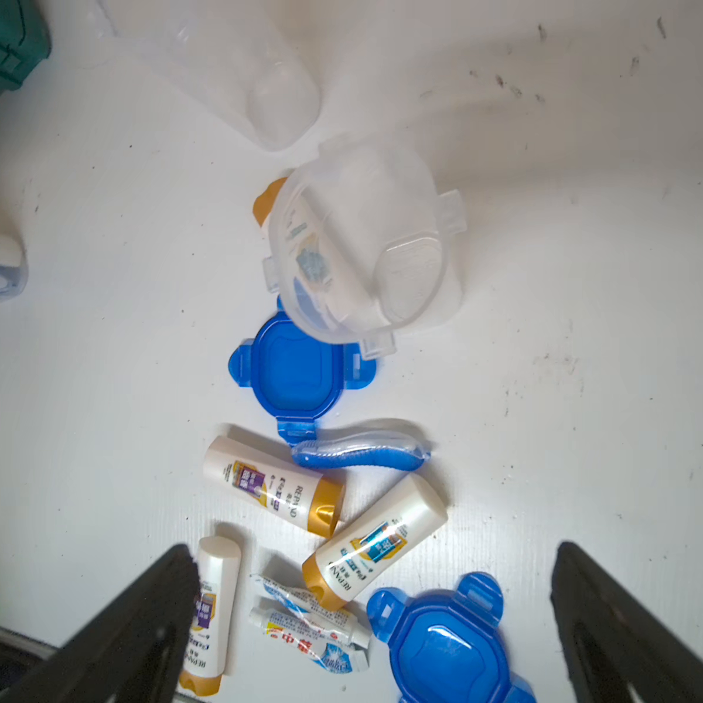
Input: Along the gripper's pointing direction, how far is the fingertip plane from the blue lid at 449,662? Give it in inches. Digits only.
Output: 3.9
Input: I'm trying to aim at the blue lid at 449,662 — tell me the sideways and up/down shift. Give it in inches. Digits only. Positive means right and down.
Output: (+2.3, +9.3)
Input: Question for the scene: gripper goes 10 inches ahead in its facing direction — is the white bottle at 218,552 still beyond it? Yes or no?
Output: No.
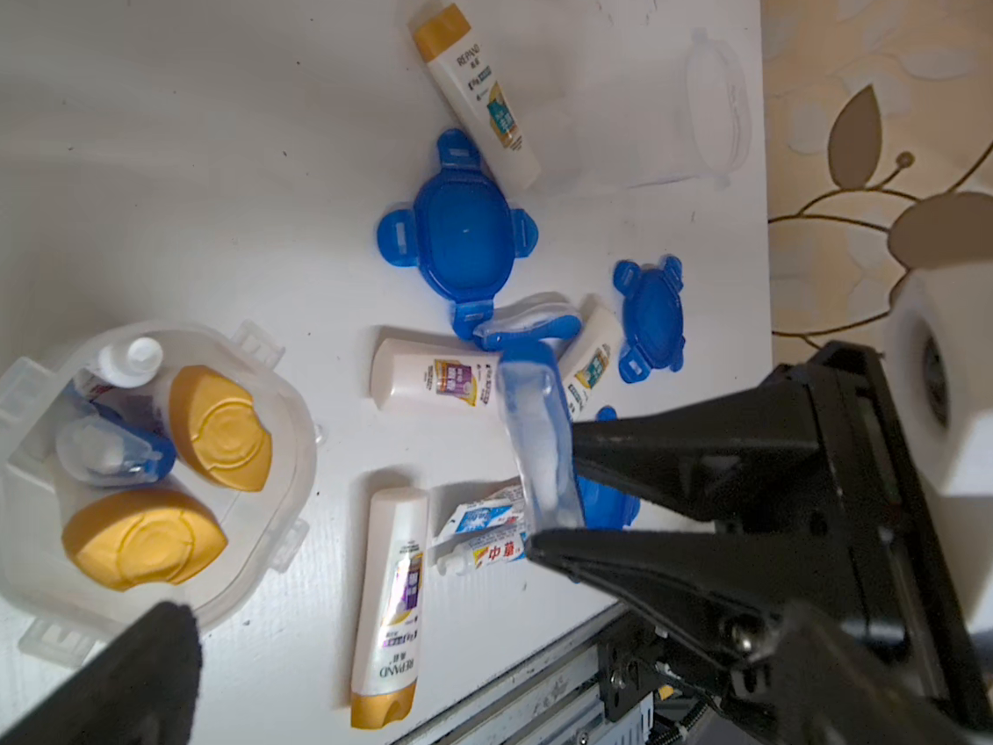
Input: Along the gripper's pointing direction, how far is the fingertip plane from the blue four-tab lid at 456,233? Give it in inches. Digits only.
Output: 11.8
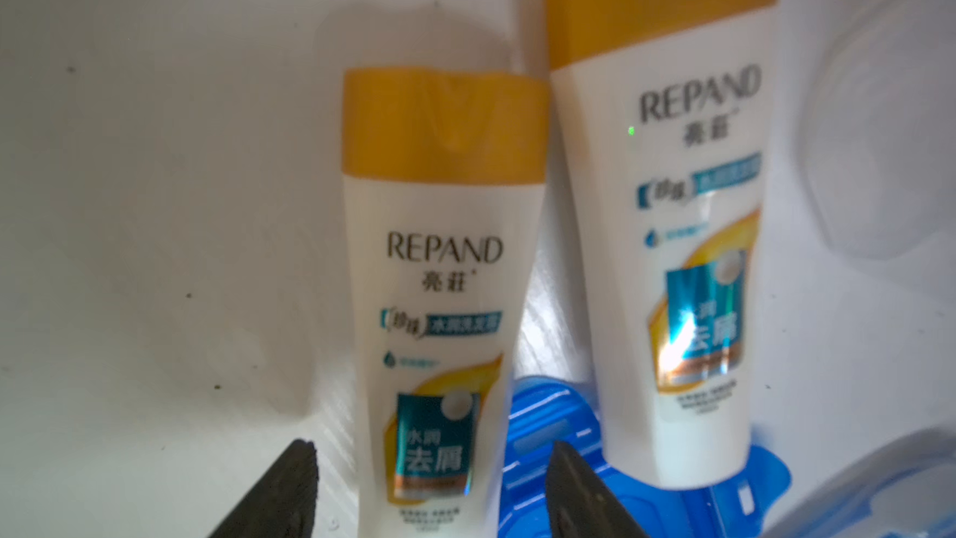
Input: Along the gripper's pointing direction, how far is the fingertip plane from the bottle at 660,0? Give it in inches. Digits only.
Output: 0.6
